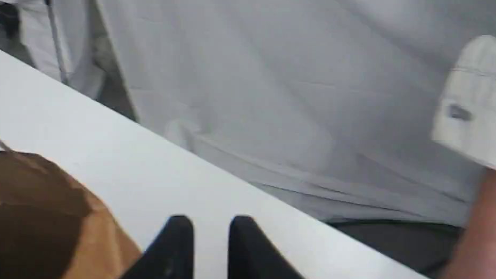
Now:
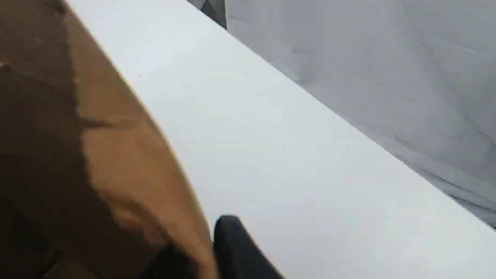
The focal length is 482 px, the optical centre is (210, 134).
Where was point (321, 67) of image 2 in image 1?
[217, 117]
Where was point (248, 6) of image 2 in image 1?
[145, 76]
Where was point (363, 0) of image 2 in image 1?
[236, 59]
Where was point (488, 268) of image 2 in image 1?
[309, 240]
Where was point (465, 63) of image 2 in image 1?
[322, 96]
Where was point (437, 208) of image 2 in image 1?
[278, 212]
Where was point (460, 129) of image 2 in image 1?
[333, 147]
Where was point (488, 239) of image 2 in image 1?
[307, 224]
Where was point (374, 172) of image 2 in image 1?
[241, 198]
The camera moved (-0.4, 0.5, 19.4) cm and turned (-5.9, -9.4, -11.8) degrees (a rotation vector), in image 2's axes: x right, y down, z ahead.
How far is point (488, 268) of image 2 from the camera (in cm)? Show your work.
Match in image 1: (309, 240)
Lens distortion: small
Corrected for the turn = (309, 240) rotated by (5.9, 9.4, 11.8) degrees = (372, 219)
Disparity in x = 372 − 488 = -116 px
Pixels from centre = 372 − 210 = 162 px
Depth = (focal length × move right − pixels from centre × move ahead) / disparity = (482 × (-0.4) − 162 × 19.4) / (-116) = (-192.8 − 3142.8) / (-116) = -3335.6 / (-116) = 28.8 cm
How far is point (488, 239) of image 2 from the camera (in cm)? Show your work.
Match in image 1: (307, 224)
Lens distortion: small
Corrected for the turn = (307, 224) rotated by (5.9, 9.4, 11.8) degrees = (374, 203)
Disparity in x = 374 − 488 = -114 px
Pixels from centre = 374 − 210 = 164 px
Depth = (focal length × move right − pixels from centre × move ahead) / disparity = (482 × (-0.4) − 164 × 19.4) / (-114) = (-192.8 − 3181.6) / (-114) = -3374.4 / (-114) = 29.6 cm
